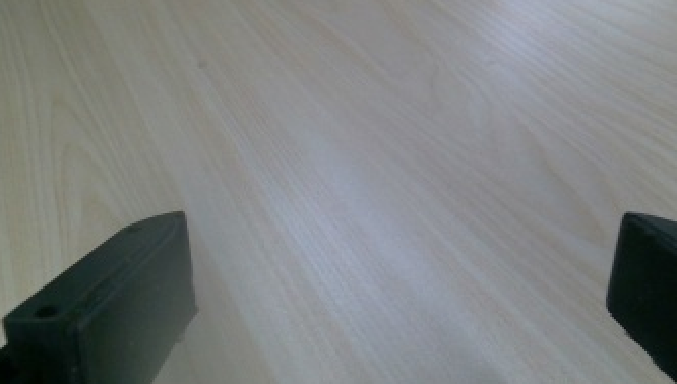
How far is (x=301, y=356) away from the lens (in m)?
0.155

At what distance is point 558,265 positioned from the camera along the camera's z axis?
164 millimetres

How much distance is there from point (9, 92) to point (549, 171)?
29.2 centimetres

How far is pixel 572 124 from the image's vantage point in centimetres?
20.3

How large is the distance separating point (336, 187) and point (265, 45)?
0.114 m

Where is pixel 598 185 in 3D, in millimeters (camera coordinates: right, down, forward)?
(111, -3, 182)

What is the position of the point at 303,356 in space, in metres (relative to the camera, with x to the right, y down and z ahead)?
(-0.012, 0.058, 0.155)

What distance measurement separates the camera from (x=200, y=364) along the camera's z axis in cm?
15.7

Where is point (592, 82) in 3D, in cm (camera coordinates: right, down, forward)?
(12.8, -5.6, 21.7)

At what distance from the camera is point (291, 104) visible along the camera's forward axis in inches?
9.03

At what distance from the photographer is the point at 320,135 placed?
0.215m

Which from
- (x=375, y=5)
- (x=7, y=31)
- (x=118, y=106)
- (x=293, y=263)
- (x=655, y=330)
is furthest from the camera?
(x=7, y=31)

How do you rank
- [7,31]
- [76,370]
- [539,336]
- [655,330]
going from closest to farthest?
[76,370], [655,330], [539,336], [7,31]

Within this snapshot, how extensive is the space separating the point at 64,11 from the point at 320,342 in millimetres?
290

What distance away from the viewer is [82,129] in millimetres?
235

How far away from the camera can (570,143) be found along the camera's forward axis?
0.644ft

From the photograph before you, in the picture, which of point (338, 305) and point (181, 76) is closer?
point (338, 305)

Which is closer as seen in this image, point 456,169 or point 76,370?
point 76,370

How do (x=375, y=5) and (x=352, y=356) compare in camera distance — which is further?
(x=375, y=5)

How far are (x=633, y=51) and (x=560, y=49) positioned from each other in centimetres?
3.7

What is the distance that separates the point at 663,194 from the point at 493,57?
10.7 centimetres

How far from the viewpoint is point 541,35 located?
0.242 metres

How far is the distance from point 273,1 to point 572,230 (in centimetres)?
22.6
